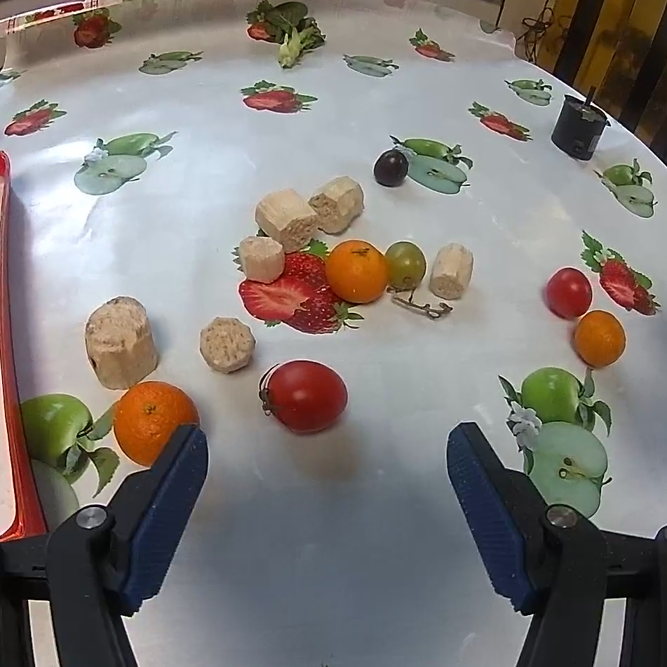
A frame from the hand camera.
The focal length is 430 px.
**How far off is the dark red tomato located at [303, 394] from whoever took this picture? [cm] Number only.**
17.2

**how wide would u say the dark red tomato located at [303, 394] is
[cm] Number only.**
3.4

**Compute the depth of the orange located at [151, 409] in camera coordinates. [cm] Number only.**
15.3

